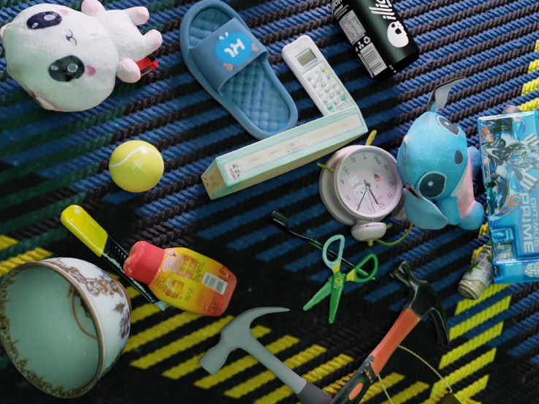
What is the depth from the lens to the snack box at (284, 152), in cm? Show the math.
Edge pixels: (203, 184), (364, 121)
True span across the view ≈ 22.4 cm
Span in pixels = √((364 - 203)² + (184 - 121)²) = 173 px
Focal length ≈ 670 px
Distance from the camera = focal length · true span / span in pixels = 670 · 22.4 / 173 = 86.8 cm
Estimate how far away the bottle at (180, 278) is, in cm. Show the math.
Edge pixels: (127, 257), (231, 298)
True span across the view ≈ 14.0 cm
Span in pixels = √((231 - 127)² + (298 - 257)²) = 112 px
Distance from the camera = focal length · true span / span in pixels = 670 · 14.0 / 112 = 83.8 cm
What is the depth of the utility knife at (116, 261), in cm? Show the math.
Edge pixels: (65, 208), (166, 306)
True span across the view ≈ 17.6 cm
Span in pixels = √((166 - 65)² + (306 - 208)²) = 141 px
Distance from the camera = focal length · true span / span in pixels = 670 · 17.6 / 141 = 83.6 cm
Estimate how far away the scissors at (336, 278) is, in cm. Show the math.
Edge pixels: (343, 235), (305, 311)
True span across the view ≈ 11.7 cm
Span in pixels = √((343 - 305)² + (311 - 235)²) = 85 px
Distance from the camera = focal length · true span / span in pixels = 670 · 11.7 / 85 = 92.2 cm
